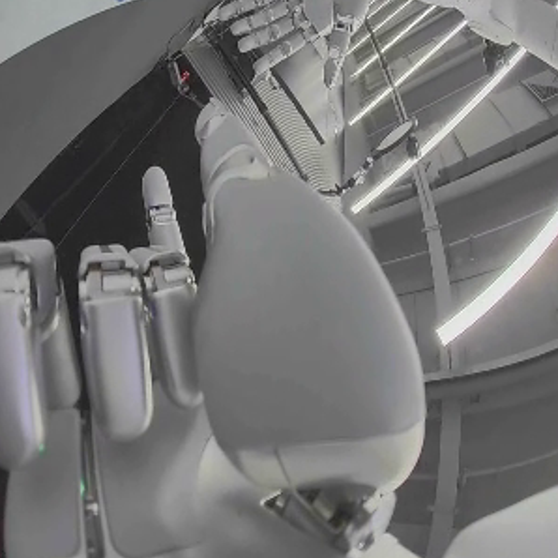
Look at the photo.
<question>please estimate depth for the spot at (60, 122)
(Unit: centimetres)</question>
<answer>24.4 cm</answer>
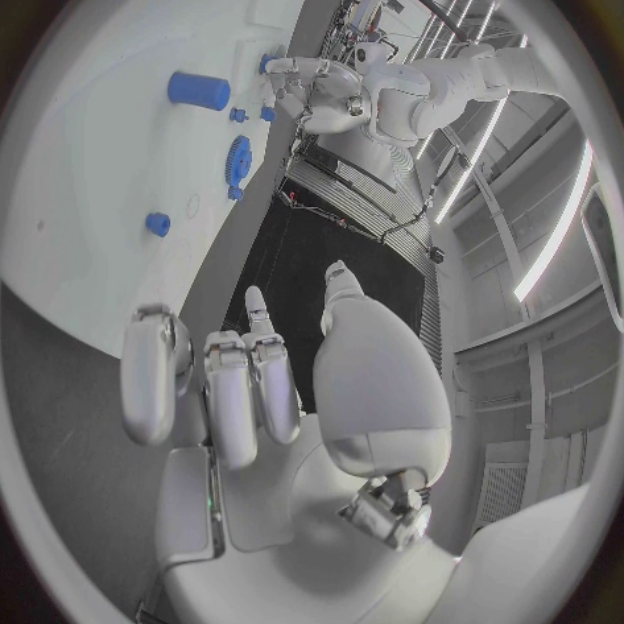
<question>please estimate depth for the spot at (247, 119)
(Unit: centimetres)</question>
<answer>15.6 cm</answer>
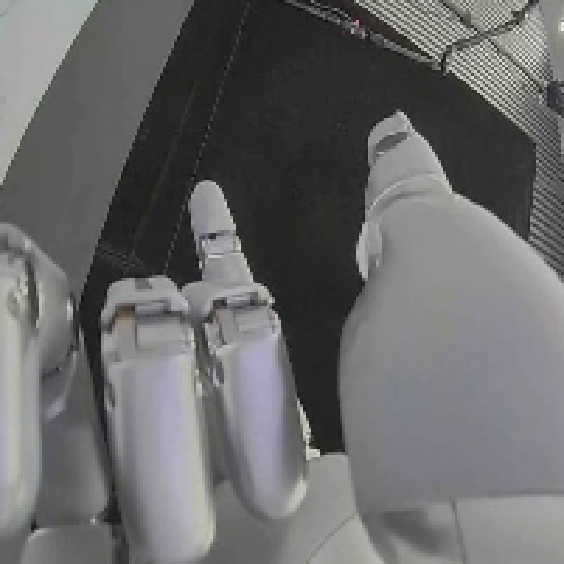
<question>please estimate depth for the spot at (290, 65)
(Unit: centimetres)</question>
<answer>96.0 cm</answer>
